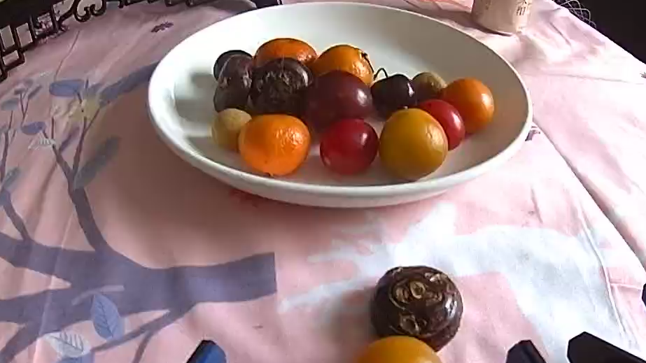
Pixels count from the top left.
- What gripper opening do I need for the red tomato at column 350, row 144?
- 31 millimetres
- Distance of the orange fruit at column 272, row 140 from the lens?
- 212 millimetres
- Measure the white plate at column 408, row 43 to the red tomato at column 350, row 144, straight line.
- 177 millimetres
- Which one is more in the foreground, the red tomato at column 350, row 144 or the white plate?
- The red tomato
